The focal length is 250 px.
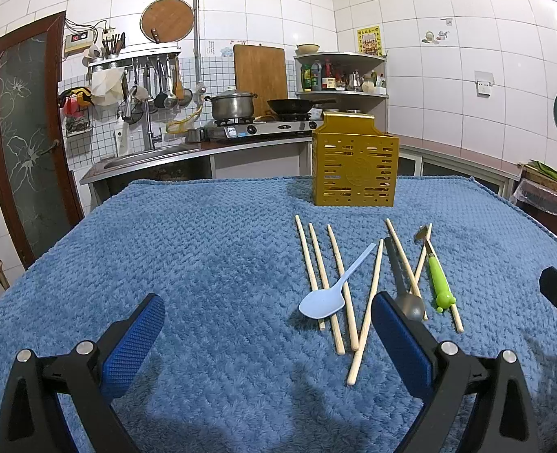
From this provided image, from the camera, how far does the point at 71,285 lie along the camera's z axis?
232 millimetres

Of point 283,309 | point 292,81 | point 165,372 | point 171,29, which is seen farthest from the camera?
point 292,81

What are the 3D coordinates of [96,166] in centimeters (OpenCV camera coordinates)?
(-98.5, -32.6, 107.9)

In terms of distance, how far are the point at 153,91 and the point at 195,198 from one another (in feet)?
4.061

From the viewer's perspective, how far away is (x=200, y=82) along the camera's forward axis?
1.401m

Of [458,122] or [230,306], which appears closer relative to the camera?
[230,306]

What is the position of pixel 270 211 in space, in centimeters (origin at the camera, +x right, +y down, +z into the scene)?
(-1.3, -2.5, 42.6)

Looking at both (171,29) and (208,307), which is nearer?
(208,307)

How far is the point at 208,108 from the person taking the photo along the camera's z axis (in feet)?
5.022

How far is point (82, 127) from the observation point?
99.7 cm

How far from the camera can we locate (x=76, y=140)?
43.83 inches

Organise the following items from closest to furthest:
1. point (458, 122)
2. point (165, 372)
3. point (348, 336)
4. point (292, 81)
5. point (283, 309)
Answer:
1. point (165, 372)
2. point (348, 336)
3. point (283, 309)
4. point (458, 122)
5. point (292, 81)

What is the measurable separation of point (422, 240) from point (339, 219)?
136mm

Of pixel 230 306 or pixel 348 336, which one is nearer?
pixel 348 336

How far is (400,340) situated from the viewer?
0.258ft

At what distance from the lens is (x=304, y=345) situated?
0.186 meters

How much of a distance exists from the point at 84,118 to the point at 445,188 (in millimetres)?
1649

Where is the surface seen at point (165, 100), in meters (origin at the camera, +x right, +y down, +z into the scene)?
(-0.657, -0.748, 1.247)

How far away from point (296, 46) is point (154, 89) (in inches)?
47.66

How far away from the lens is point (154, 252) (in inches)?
12.20

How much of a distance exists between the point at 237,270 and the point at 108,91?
141.1 centimetres

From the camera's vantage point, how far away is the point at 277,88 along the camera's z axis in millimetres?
1739

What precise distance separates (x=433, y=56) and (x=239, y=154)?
157.6 centimetres
